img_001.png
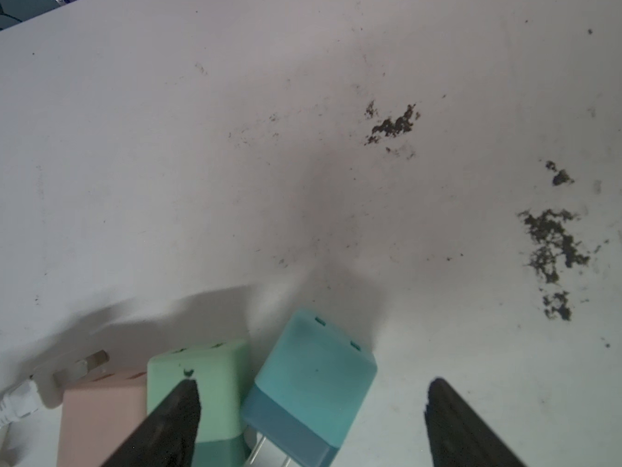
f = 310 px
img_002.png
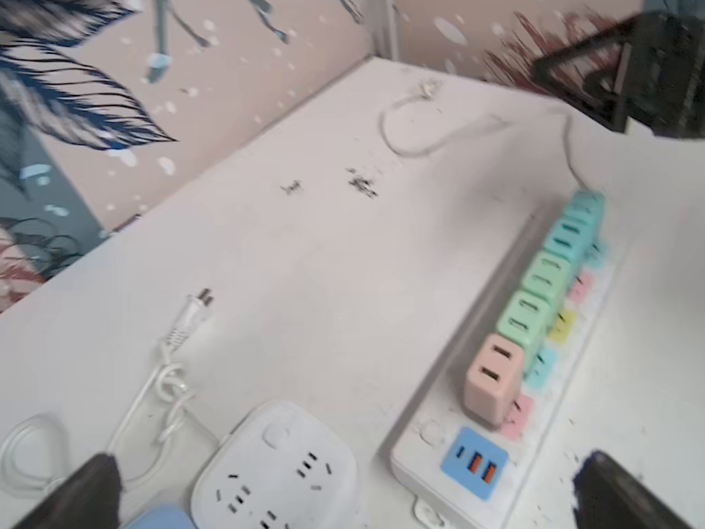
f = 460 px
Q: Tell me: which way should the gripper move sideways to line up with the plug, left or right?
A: right
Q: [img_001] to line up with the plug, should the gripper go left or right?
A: left
